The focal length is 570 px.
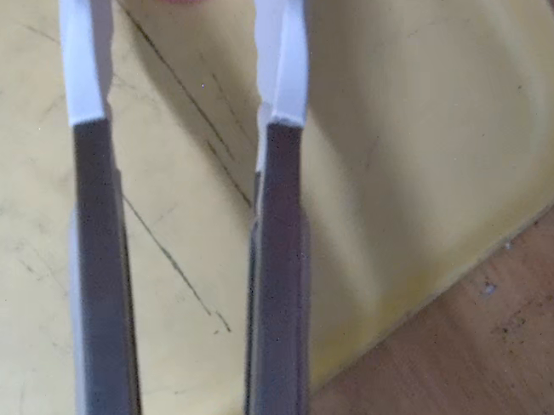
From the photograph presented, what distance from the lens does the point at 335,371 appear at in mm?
170

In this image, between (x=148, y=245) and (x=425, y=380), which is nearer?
(x=148, y=245)

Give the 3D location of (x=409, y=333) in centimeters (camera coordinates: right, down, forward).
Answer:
(3.9, 3.7, 18.2)

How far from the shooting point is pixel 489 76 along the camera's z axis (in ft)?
0.632

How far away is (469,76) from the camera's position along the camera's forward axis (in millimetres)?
191

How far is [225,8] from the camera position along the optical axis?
0.562 ft

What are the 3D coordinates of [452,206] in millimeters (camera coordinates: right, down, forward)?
(51, 1, 186)

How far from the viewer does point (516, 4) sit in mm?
194

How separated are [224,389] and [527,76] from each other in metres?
0.129

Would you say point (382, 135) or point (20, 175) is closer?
point (20, 175)

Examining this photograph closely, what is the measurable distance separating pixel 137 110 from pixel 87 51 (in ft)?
0.178

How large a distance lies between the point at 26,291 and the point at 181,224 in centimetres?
4.7

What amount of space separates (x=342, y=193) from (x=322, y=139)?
0.052 feet

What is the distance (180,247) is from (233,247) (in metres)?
0.015

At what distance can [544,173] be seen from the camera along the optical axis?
0.194m

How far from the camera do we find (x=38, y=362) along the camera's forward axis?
0.149 metres

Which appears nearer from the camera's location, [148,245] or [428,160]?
[148,245]

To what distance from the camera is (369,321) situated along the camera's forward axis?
6.95 inches

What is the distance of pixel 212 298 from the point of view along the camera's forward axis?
0.538 feet

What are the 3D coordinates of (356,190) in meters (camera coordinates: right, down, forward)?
(0.022, -0.004, 0.178)

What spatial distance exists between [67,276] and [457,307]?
119mm
